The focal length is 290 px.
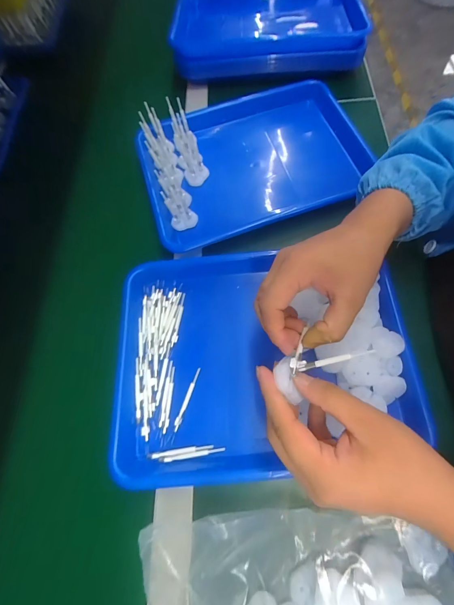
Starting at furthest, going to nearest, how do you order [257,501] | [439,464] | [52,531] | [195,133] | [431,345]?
1. [52,531]
2. [195,133]
3. [431,345]
4. [257,501]
5. [439,464]

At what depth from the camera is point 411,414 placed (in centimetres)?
30.6

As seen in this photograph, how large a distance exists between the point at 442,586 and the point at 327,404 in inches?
8.63

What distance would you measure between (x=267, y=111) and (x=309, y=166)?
13.8 centimetres

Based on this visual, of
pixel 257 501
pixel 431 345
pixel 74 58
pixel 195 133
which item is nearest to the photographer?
pixel 257 501

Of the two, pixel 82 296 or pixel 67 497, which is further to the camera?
pixel 82 296

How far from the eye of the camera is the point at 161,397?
0.353m

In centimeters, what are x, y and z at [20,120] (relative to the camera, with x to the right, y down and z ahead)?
(-39.9, -35.7, 56.7)

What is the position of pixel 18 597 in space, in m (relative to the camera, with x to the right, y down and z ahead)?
(-0.338, 0.479, 0.545)

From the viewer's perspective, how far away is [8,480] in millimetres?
666

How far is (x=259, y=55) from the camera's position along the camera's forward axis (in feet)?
1.504

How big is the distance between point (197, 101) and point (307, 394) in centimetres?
58.0

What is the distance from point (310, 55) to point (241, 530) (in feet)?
2.158

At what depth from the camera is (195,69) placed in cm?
48.2

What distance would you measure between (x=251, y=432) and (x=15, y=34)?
838 mm

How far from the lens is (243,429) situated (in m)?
0.338

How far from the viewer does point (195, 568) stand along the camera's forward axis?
24.8 centimetres

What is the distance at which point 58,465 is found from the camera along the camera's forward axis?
694mm

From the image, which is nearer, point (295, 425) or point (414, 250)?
point (295, 425)

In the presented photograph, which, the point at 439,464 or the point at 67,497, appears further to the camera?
the point at 67,497

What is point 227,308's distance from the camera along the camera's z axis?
1.277ft

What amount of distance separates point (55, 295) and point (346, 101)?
0.798 metres

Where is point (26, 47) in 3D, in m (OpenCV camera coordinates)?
(-0.416, -0.537, 0.595)
